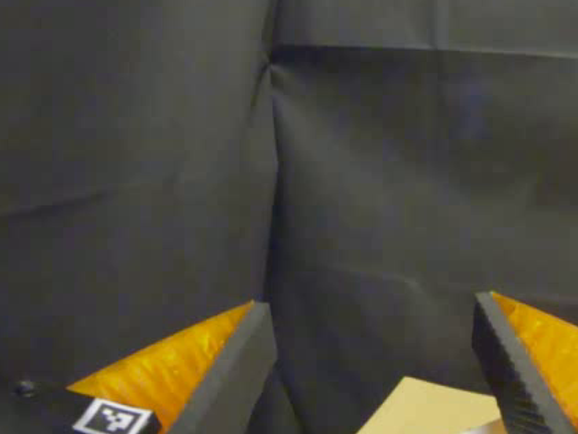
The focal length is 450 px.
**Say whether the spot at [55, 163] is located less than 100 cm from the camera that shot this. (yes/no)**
yes

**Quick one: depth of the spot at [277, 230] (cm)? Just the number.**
85

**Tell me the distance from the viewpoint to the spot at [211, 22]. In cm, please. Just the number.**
64

